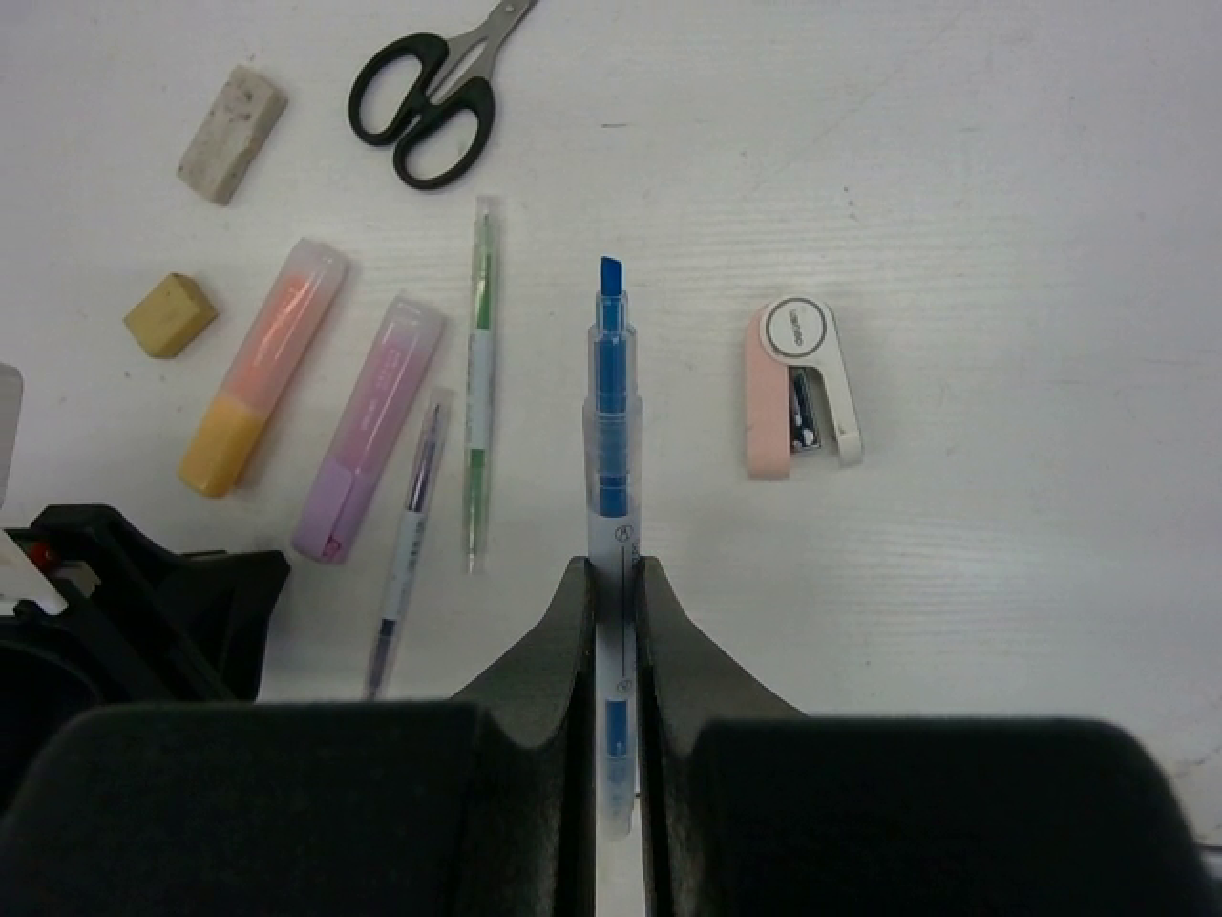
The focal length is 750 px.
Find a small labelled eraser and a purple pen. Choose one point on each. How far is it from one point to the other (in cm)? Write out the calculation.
Small labelled eraser: at (249, 106), depth ≈ 30.5 cm
Purple pen: at (396, 363), depth ≈ 30.6 cm
Offset across the image ≈ 12.3 cm
Depth offset = 30.6 - 30.5 = 0.1 cm
Distance = sqrt(offset across the image^2 + depth offset^2) = sqrt(12.3^2 + 0.1^2) = 12.3 cm
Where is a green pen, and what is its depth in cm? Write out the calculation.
Pixel: (482, 348)
Edges: (475, 570), (486, 198)
Span in the image = sqrt((486 - 475)^2 + (570 - 198)^2) = 372 px
Real span ≈ 15.3 cm
Depth = focal length * real span / span in the image = 750 * 15.3 / 372 = 30.8 cm
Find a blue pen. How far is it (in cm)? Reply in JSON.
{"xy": [613, 405], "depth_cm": 12.5}
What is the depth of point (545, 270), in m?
0.302
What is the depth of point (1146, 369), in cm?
27.0
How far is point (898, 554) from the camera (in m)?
0.290
